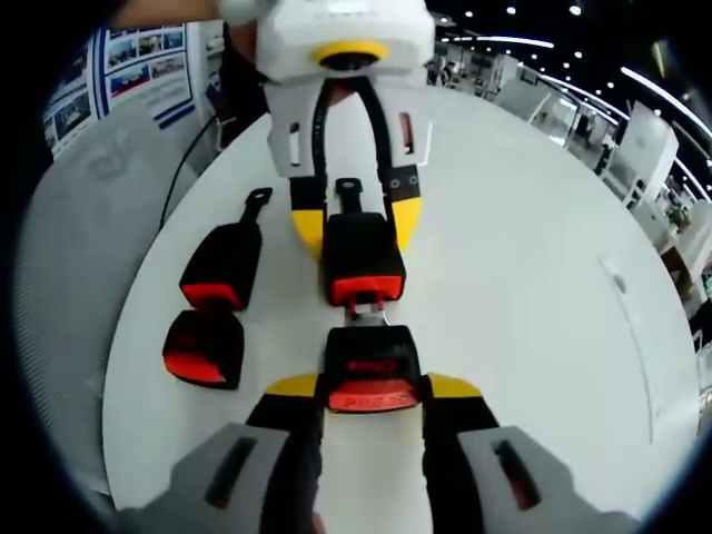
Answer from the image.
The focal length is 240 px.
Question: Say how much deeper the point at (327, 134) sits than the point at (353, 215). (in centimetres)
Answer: 17.9

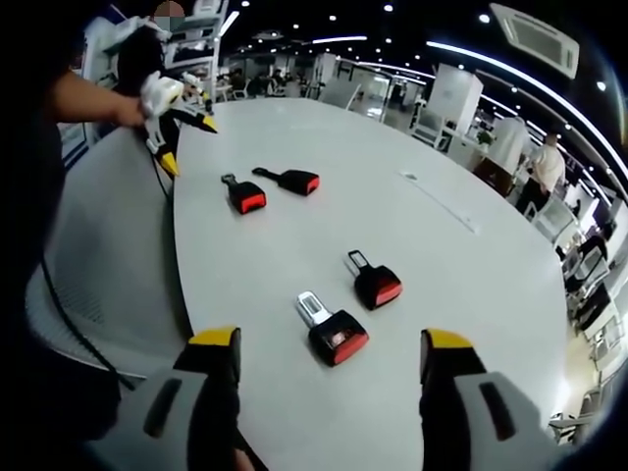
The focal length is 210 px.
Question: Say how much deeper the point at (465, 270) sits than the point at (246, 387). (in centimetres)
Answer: 15.7

